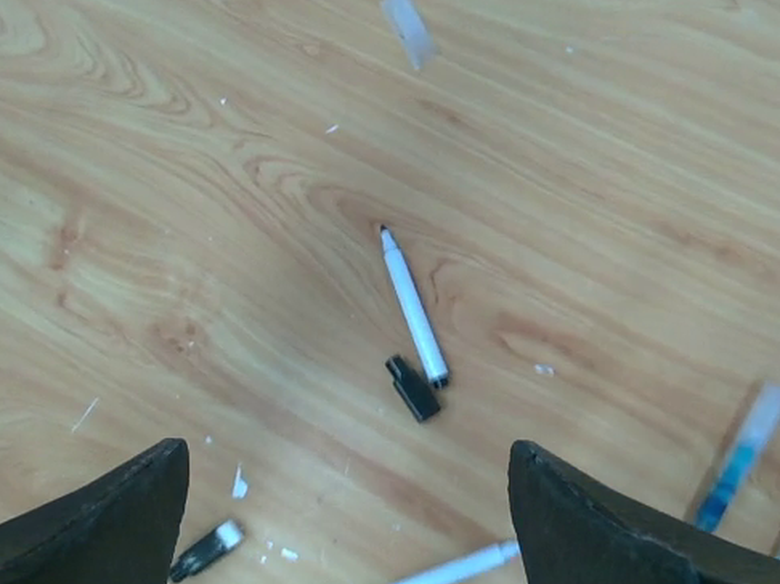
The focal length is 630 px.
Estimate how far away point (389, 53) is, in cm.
32.8
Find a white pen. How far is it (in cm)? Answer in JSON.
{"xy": [426, 344], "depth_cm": 29.9}
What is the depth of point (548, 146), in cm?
30.9
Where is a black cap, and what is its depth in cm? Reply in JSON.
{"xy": [411, 385], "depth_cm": 29.6}
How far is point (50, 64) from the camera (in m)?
0.360
